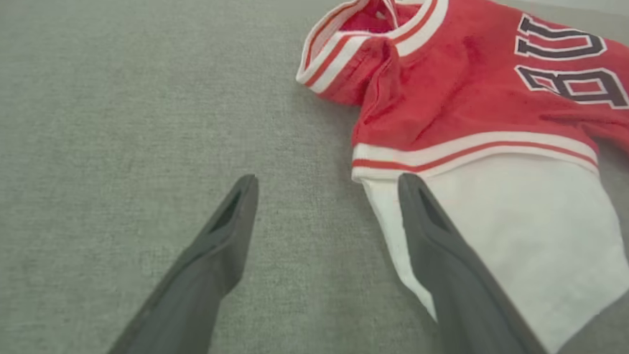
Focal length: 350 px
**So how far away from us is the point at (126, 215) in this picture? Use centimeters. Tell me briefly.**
That's 16.2 centimeters.

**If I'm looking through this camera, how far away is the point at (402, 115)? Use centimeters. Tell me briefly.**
Roughly 17.8 centimeters.

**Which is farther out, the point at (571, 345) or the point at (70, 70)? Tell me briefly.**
I think the point at (70, 70).

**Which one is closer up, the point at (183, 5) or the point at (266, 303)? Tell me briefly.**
The closer one is the point at (266, 303).

